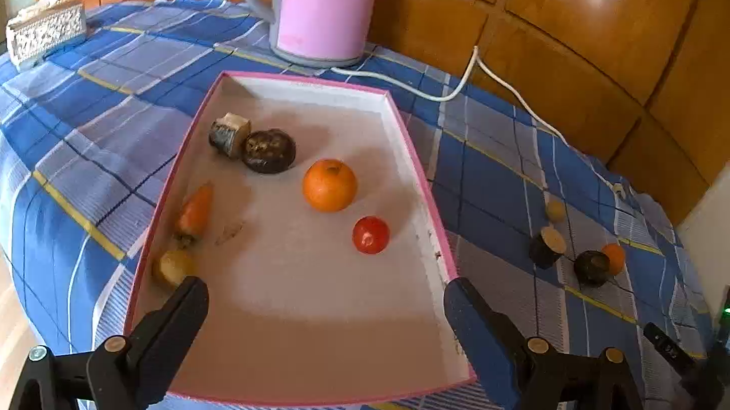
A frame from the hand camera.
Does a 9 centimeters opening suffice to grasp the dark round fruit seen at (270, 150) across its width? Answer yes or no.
yes
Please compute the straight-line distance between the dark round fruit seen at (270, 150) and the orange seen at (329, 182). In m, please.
0.058 meters
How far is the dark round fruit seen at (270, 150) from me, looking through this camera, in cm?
23.5 centimeters
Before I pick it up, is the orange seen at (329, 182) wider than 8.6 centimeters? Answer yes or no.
no
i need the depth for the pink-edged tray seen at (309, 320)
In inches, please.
6.7 inches
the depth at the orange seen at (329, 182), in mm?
208 millimeters
